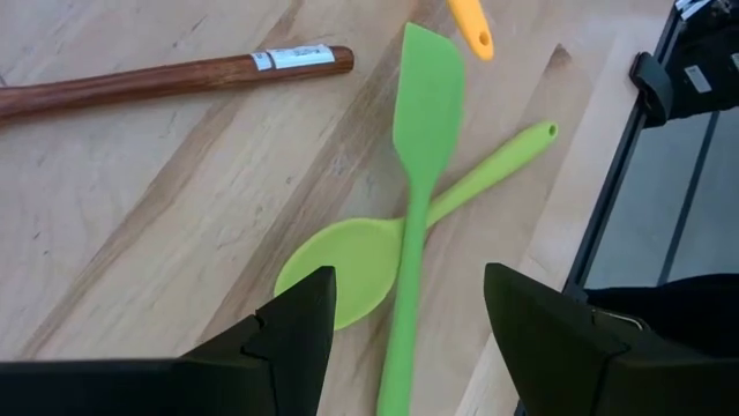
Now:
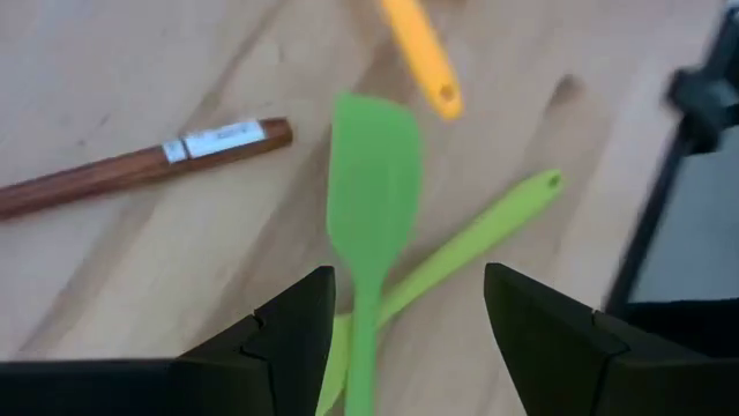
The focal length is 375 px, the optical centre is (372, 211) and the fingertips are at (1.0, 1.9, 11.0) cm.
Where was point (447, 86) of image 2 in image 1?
[484, 32]
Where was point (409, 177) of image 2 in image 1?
[458, 101]
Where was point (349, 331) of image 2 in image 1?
[401, 232]
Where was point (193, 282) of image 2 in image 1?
[268, 184]
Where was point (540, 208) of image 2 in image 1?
[543, 149]
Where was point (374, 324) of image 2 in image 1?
[424, 225]
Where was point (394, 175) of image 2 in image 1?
[447, 97]
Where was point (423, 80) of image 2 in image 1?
[464, 25]
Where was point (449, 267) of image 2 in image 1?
[475, 190]
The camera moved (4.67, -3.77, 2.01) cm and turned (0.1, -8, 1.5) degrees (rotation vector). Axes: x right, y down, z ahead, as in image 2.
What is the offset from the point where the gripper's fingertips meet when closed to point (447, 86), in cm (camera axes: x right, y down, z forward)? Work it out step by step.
Same point in image 1: (484, 32)
Lens distortion: small
With the camera's turn undone = (484, 32) rotated by (-0.1, 8, -1.5) degrees = (539, 20)
Disparity in x = 539 − 447 = 92 px
Pixels from centre = 539 − 372 = 167 px
Depth = (focal length × move right − pixels from centre × move ahead) ÷ disparity = (375 × 4.67 − 167 × 2.01) ÷ 92 = (1751.25 − 335.67) ÷ 92 = 1415.58 ÷ 92 = 15.4 cm
Right of the camera = (x − centre x) × depth ÷ focal length = (447 − 372) × 15.4 ÷ 375 = 3.1 cm
Down from the camera = (y − centre y) × depth ÷ focal length = (86 − 211) × 15.4 ÷ 375 = -5.1 cm
From the fingertips = (right, down, depth) − fingertips = (3.1, -5.1, 15.4) − (1.0, 1.9, 11.0) = (2.1, -7.0, 4.4) cm
Between the fingers? no
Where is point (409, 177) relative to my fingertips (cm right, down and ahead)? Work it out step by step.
Same point in image 1: (458, 101)
Lens distortion: small
With the camera's turn undone = (458, 101) rotated by (-0.1, 8, -1.5) degrees = (512, 94)
Disparity in x = 512 − 409 = 103 px
Pixels from centre = 512 − 372 = 140 px
Depth = (focal length × move right − pixels from centre × move ahead) ÷ disparity = (375 × 4.67 − 140 × 2.01) ÷ 103 = (1751.25 − 281.4) ÷ 103 = 1469.85 ÷ 103 = 14.3 cm
Right of the camera = (x − centre x) × depth ÷ focal length = (409 − 372) × 14.3 ÷ 375 = 1.4 cm
Down from the camera = (y − centre y) × depth ÷ focal length = (177 − 211) × 14.3 ÷ 375 = -1.3 cm
From the fingertips = (right, down, depth) − fingertips = (1.4, -1.3, 14.3) − (1.0, 1.9, 11.0) = (0.4, -3.2, 3.3) cm
Between the fingers? no
